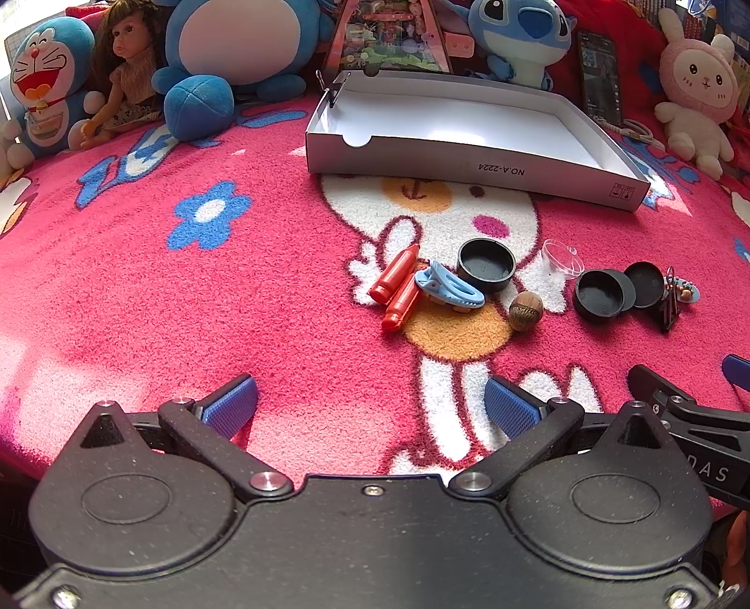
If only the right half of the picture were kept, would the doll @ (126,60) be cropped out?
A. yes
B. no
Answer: A. yes
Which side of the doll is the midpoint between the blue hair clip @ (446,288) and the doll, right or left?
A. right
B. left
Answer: A. right
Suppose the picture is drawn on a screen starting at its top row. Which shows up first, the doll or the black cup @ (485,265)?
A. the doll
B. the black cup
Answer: A. the doll
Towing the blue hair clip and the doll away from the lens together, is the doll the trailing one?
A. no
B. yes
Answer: A. no
